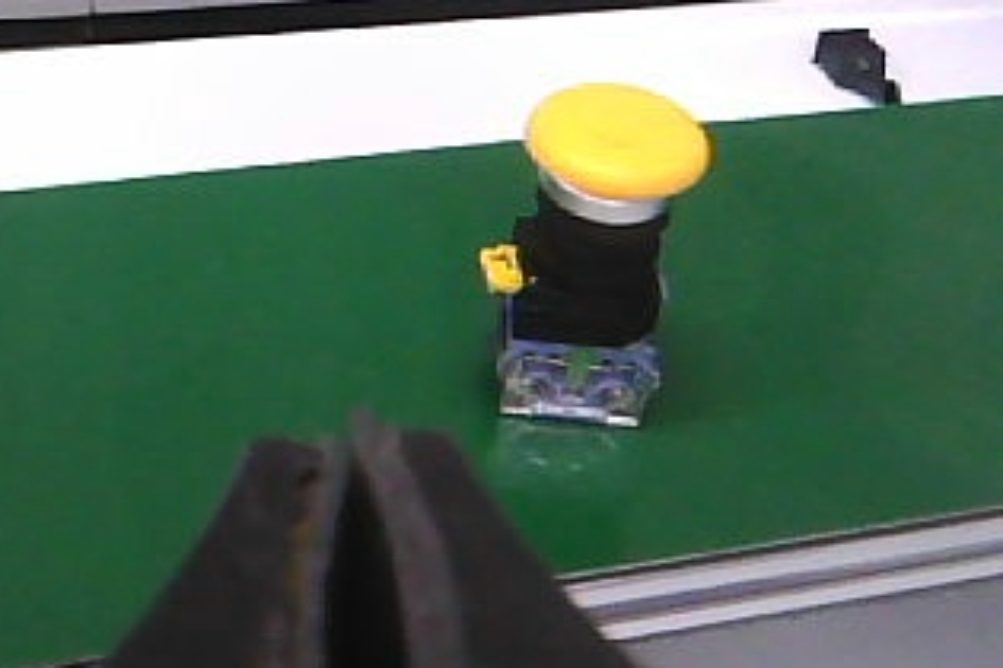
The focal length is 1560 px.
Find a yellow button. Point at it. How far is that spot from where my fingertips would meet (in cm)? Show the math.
Where the fingertips would meet: pixel (331, 629), depth ≈ 11.6 cm
Yellow button: pixel (606, 138), depth ≈ 33.4 cm
Ahead = object depth - fingertip depth = 33.4 - 11.6 = 21.8 cm
Right of the fingertips ≈ 5.8 cm
Down from the fingertips ≈ -4.3 cm
Distance = √(ahead² + right² + down²) = √(21.8² + 5.8² + (-4.3)²) = 23.0 cm
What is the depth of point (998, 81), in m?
0.637
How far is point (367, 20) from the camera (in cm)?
64.2
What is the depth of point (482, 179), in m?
0.440
